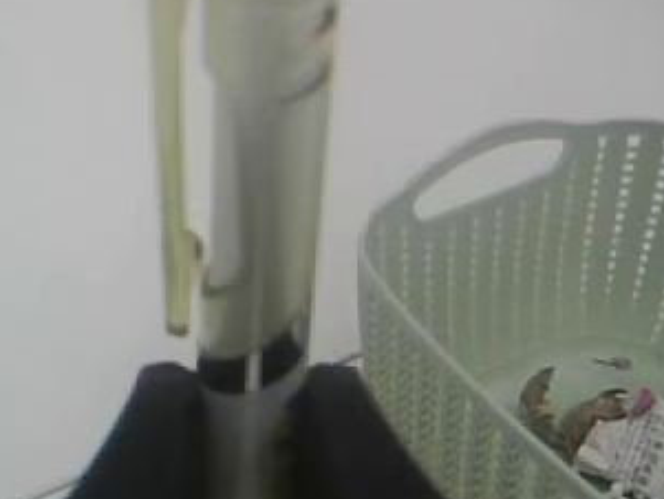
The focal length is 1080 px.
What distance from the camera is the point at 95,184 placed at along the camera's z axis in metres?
0.490

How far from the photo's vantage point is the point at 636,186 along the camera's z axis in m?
0.396

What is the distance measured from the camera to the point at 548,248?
15.69 inches

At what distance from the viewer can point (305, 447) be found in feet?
0.348

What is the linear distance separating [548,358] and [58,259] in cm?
19.8

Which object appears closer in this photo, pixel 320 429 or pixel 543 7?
pixel 320 429

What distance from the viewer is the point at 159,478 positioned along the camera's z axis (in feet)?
0.306

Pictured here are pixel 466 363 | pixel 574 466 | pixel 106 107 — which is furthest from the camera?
pixel 106 107

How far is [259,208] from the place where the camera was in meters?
0.095

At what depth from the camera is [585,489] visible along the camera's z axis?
0.255m

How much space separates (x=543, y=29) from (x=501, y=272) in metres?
0.292

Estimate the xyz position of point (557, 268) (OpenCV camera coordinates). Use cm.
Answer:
(8.1, 0.6, 40.5)

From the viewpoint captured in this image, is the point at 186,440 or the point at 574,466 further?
the point at 574,466

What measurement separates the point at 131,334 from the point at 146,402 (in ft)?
1.025

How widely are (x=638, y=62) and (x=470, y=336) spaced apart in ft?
0.937

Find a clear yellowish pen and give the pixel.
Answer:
(250, 221)

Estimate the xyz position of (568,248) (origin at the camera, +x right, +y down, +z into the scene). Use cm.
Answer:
(8.4, -0.1, 40.2)

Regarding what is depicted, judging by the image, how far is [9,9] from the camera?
0.625 metres
